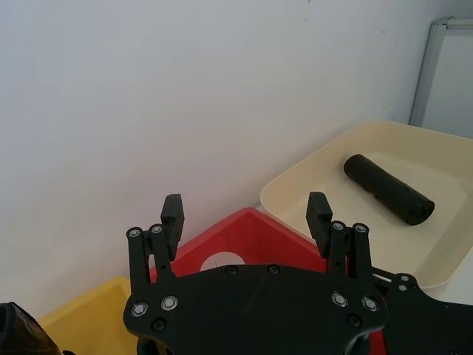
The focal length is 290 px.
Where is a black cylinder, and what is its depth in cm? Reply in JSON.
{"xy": [411, 206], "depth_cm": 42.4}
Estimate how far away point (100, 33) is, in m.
0.268
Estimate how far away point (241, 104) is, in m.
0.408
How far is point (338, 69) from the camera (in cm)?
49.2
